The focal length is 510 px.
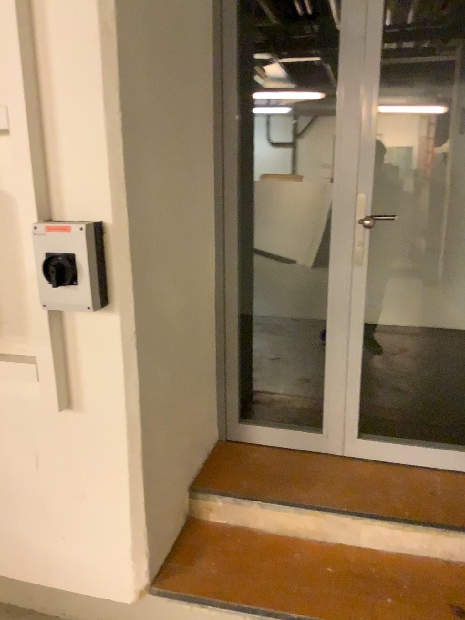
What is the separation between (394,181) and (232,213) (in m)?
2.25

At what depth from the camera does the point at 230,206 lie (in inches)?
87.8

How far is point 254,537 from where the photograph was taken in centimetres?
195

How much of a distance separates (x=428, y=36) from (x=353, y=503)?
3346 mm

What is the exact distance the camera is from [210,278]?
2.22m

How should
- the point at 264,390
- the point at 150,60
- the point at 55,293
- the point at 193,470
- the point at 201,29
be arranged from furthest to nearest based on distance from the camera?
1. the point at 264,390
2. the point at 193,470
3. the point at 201,29
4. the point at 150,60
5. the point at 55,293

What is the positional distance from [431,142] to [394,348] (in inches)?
61.9

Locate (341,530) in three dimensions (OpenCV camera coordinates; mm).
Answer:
(413, 854, 1930)

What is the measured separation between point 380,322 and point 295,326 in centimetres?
78

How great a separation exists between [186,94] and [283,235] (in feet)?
8.31

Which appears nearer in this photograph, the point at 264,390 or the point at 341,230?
the point at 341,230

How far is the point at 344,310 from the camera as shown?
213cm

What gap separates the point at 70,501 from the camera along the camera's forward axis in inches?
66.7

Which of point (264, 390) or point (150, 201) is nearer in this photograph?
point (150, 201)

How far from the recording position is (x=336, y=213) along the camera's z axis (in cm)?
202

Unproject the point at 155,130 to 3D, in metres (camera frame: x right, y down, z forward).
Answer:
(-0.23, -0.53, 1.57)

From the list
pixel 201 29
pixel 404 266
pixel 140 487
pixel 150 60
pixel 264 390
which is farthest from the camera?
pixel 404 266

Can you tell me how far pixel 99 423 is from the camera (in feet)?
5.21

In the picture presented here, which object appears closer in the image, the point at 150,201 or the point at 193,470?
the point at 150,201

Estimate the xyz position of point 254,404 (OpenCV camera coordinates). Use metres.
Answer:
(0.13, 0.56, 2.84)

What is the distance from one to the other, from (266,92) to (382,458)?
2.99 m

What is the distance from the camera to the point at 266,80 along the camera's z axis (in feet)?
13.2

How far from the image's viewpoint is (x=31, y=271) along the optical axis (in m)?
1.48
